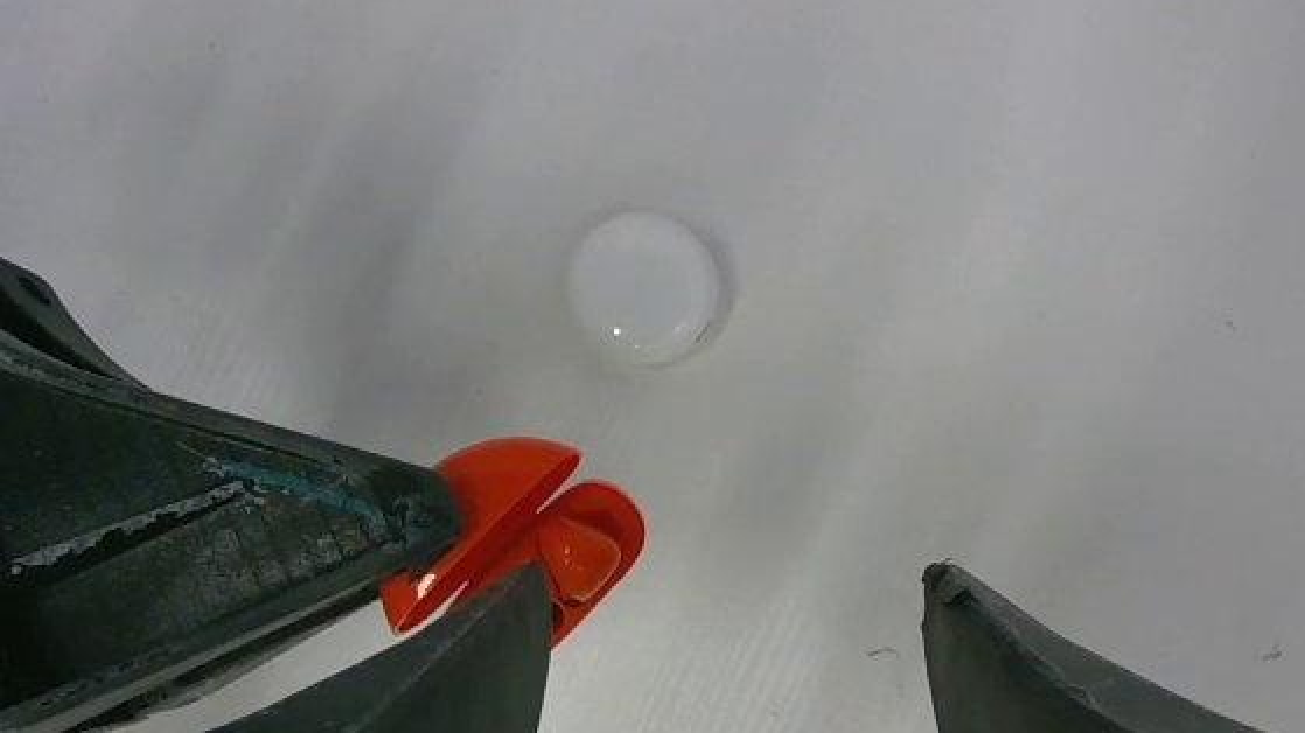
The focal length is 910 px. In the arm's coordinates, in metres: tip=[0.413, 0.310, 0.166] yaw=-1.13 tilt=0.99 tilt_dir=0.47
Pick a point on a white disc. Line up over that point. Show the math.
White disc: pixel (645, 283)
Spot straight below the gripper: (761, 577)
Offset right in the image ≈ -0.036 m
Offset up in the image ≈ 0.092 m
Image right, in the arm's axes = (cos(yaw), sin(yaw)) = (cos(-1.13), sin(-1.13)) = (0.427, -0.904)
Image up, in the arm's axes = (-sin(yaw), cos(yaw)) = (0.904, 0.427)
Move = offset right · image right + offset up · image up = -0.036 · (0.427, -0.904) + 0.092 · (0.904, 0.427) = (0.068, 0.072) m
Goal = tip + move = (0.413, 0.310) + (0.068, 0.072) = (0.481, 0.382) m
Length of the move = √(0.068² + 0.072²) = 0.099 m
Already lined up (within 0.02 m)? 0.099 ≥ 0.02, so no
